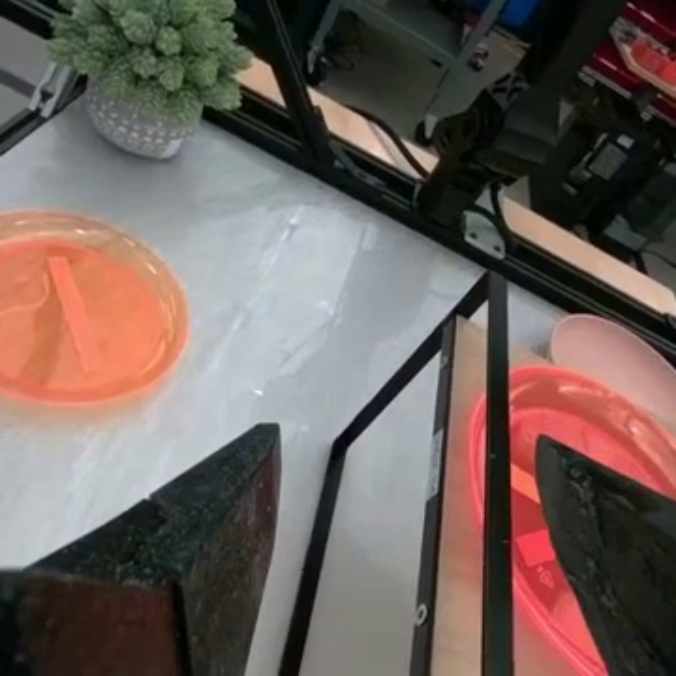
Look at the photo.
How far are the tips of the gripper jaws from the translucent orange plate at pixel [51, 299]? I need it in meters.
Looks like 0.338 meters.
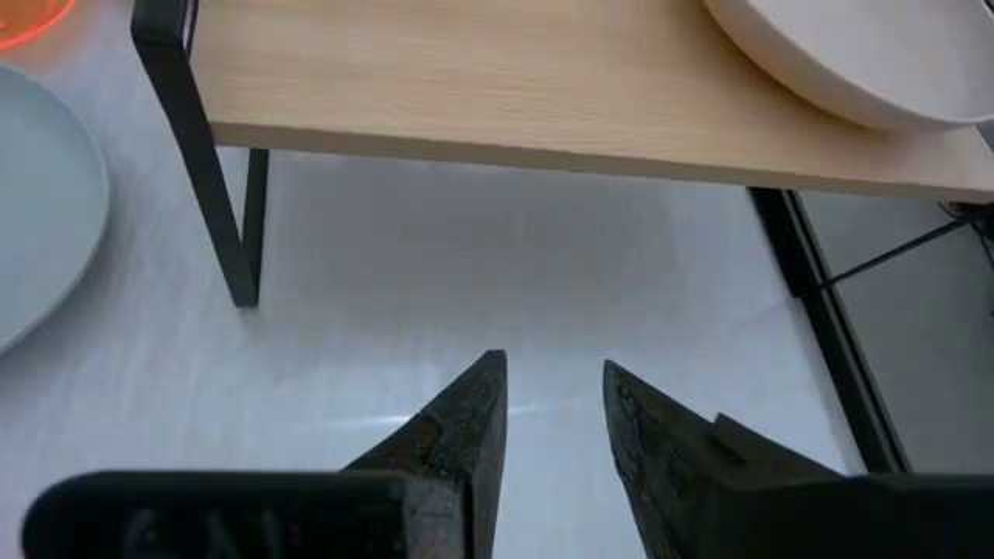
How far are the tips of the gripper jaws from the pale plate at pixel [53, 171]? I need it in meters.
Looks like 0.300 meters.
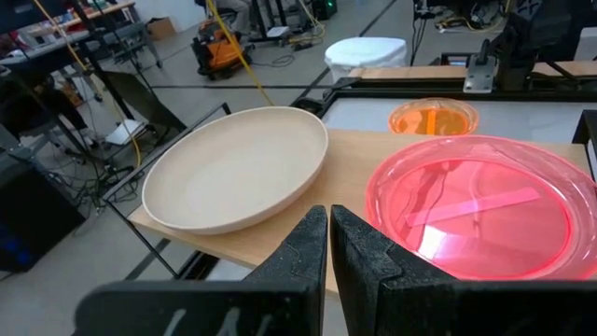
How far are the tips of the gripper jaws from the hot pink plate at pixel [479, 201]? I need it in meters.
Looks like 0.185 meters.
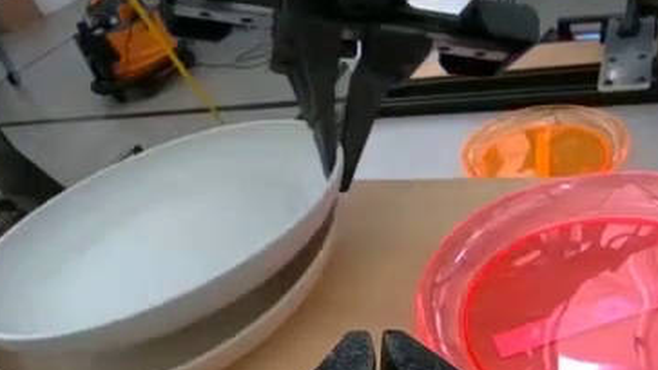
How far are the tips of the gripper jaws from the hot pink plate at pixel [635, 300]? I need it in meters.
Looks like 0.177 meters.
